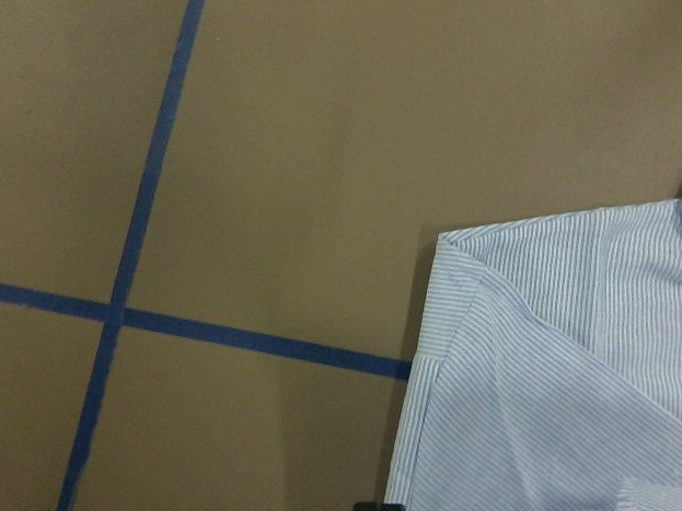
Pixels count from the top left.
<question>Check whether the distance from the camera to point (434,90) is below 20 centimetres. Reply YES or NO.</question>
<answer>NO</answer>
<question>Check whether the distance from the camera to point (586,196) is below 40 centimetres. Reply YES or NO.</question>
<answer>YES</answer>
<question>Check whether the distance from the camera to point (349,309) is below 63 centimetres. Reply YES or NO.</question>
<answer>YES</answer>
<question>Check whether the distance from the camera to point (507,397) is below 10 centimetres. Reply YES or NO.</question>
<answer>NO</answer>
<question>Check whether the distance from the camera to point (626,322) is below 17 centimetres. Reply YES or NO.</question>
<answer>NO</answer>
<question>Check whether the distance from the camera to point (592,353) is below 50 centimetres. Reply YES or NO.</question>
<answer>YES</answer>
